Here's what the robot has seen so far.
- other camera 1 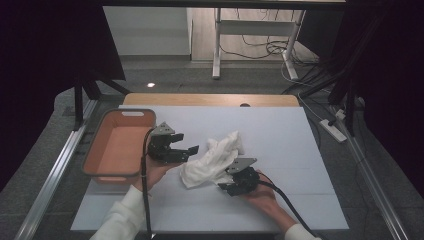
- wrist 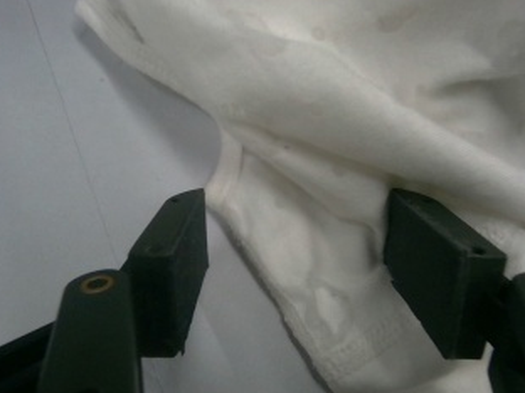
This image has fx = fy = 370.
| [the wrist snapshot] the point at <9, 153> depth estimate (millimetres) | 124 |
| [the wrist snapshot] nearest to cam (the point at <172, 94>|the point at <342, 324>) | point at <342, 324> |
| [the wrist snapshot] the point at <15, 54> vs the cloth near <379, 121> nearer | cloth near <379, 121> |
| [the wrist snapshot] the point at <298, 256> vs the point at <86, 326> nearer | point at <86, 326> |
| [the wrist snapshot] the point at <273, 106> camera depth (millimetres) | 85 |
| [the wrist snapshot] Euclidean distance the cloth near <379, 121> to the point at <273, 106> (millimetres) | 24 |
